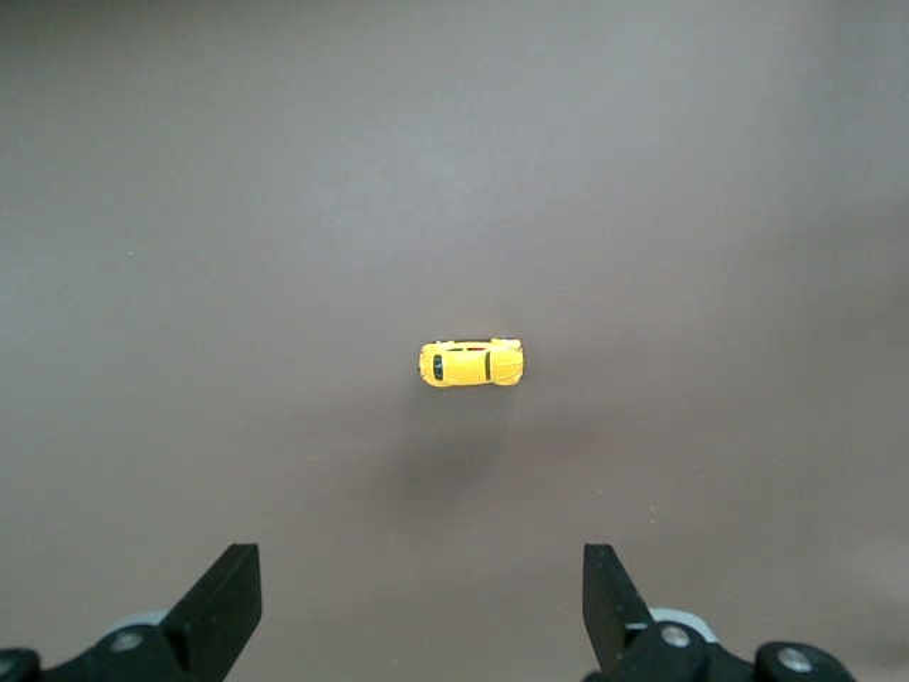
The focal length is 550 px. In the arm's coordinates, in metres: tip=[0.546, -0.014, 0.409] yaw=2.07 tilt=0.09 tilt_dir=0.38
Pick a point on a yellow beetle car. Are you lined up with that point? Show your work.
Yellow beetle car: at (449, 363)
Spot straight below the gripper: (453, 334)
Error right in the picture ~ -0.004 m
Error up in the picture ~ -0.023 m
Picture right, in the arm's axes = (cos(yaw), sin(yaw)) = (cos(2.07), sin(2.07)) = (-0.479, 0.878)
Picture up, in the arm's axes = (-sin(yaw), cos(yaw)) = (-0.878, -0.479)
Move = error right * picture right + error up * picture up = -0.004 * (-0.479, 0.878) + (-0.023) * (-0.878, -0.479) = (0.022, 0.008) m
Target = tip + move = (0.546, -0.014) + (0.022, 0.008) = (0.568, -0.006) m
Length of the move = sqrt(0.022**2 + 0.008**2) = 0.023 m
Lined up (within 0.02 m)? 0.023 >= 0.02, so no
